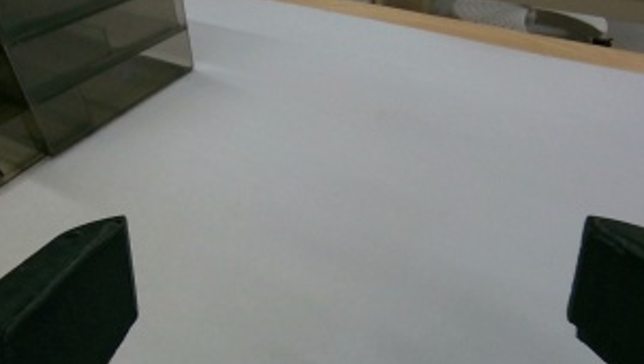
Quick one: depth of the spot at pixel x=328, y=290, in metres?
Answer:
0.200 metres.
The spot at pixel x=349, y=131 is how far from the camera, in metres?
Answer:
0.296 metres.
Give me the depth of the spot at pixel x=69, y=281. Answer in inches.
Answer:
2.7 inches.
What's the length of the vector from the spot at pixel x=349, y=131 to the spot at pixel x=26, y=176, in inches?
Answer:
7.5 inches.
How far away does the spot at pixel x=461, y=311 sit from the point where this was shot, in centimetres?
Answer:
19.2 centimetres.
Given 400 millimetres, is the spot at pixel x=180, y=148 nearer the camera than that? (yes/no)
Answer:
Yes.
